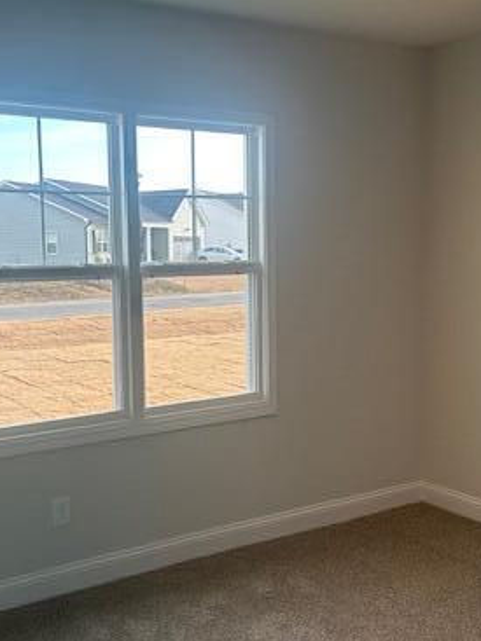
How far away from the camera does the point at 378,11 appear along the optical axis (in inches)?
138

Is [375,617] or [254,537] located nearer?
[375,617]

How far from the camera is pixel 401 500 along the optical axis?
4403mm

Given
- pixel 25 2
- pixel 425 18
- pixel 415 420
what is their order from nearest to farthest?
pixel 25 2 → pixel 425 18 → pixel 415 420

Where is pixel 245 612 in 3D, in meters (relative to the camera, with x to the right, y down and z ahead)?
(0.02, 1.19, 3.07)

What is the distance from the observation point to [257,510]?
3.82 m

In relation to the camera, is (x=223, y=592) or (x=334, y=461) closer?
(x=223, y=592)

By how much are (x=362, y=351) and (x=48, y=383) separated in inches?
70.6

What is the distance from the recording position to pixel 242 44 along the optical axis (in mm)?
3599

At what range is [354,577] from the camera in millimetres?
3415

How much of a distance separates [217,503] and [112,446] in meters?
0.66

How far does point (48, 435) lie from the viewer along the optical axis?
3.16 metres

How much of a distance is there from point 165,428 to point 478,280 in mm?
1887

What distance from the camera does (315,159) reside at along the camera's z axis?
3.90 metres

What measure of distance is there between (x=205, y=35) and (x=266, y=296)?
1.28 meters

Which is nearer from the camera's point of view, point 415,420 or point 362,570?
point 362,570

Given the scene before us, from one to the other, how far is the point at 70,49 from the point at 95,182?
56 centimetres

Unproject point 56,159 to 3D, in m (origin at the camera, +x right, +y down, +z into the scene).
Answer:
(-0.79, -0.69, 3.15)

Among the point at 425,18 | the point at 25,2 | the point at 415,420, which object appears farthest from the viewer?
the point at 415,420

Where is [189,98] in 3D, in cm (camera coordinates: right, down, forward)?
(-24, -103, 345)

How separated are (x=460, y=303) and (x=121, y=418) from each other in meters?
2.01

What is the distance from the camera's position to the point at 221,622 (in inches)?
117

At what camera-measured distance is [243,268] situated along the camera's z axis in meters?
3.74
